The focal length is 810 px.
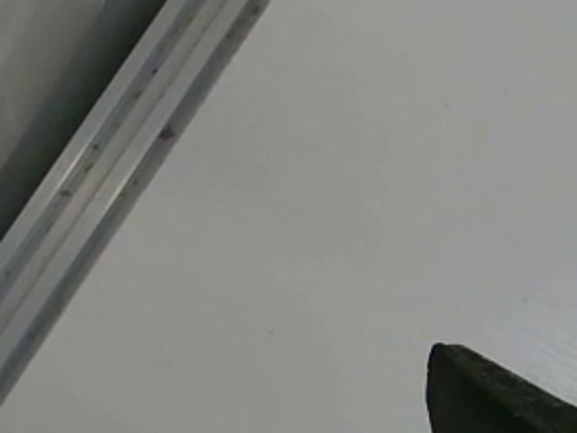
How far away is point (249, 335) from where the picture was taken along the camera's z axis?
36.4 centimetres

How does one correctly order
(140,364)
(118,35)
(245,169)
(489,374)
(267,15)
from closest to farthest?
1. (489,374)
2. (140,364)
3. (245,169)
4. (267,15)
5. (118,35)

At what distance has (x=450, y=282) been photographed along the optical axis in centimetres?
37.3

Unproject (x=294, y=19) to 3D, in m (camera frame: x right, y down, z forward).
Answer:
(0.002, -0.098, 0.410)

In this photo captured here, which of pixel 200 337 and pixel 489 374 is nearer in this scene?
pixel 489 374

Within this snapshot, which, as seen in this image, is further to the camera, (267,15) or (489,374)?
(267,15)

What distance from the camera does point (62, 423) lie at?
0.350m

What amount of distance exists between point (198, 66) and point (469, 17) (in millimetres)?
136

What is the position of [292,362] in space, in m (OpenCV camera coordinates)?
(0.001, 0.066, 0.361)

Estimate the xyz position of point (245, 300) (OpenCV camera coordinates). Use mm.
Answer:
(-20, 39, 368)

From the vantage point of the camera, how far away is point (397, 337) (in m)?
0.365

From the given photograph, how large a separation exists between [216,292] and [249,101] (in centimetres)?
9.6

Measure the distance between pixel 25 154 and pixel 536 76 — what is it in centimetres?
27.7

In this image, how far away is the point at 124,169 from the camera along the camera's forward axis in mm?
403

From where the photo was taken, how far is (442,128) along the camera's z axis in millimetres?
395

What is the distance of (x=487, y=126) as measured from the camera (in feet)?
1.297

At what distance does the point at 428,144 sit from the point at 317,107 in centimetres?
5.6

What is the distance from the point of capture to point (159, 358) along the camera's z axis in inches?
14.17

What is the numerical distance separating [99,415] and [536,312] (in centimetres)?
20.2

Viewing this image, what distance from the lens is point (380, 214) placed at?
1.252 ft

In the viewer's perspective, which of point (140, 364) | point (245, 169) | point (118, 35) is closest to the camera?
point (140, 364)

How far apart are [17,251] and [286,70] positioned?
0.167 metres
